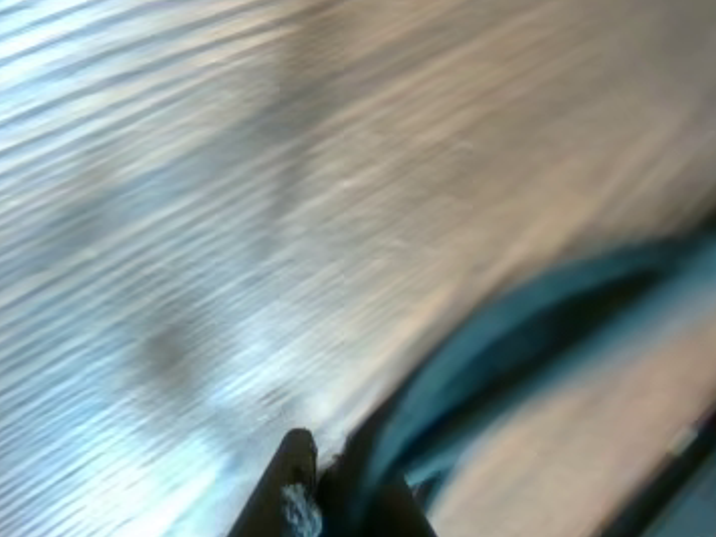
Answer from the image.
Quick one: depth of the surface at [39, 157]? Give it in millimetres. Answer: The depth is 148 mm.
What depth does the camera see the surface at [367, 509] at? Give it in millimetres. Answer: Somewhere near 73 mm.
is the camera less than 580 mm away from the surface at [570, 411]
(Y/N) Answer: Y.
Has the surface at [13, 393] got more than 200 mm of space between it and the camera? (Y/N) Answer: N.
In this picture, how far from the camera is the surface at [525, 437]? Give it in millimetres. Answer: Approximately 298 mm.
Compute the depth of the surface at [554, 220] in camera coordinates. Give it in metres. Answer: Maybe 0.265 m.
